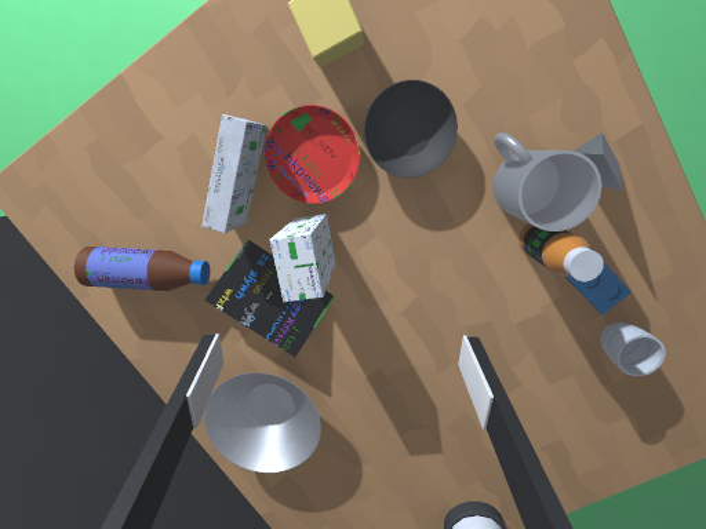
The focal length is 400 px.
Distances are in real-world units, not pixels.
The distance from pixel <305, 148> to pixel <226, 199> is 11.4 centimetres.
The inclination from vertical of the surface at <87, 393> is 0°.
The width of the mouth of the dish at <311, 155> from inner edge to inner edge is 10.6 centimetres.
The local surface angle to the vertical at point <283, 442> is 46°.
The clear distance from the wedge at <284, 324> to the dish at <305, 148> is 8.2 centimetres.
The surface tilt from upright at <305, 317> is 66°.
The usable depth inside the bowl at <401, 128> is 3.0 centimetres.
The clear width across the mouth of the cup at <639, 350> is 4.8 centimetres.
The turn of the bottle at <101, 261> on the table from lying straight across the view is 2°.
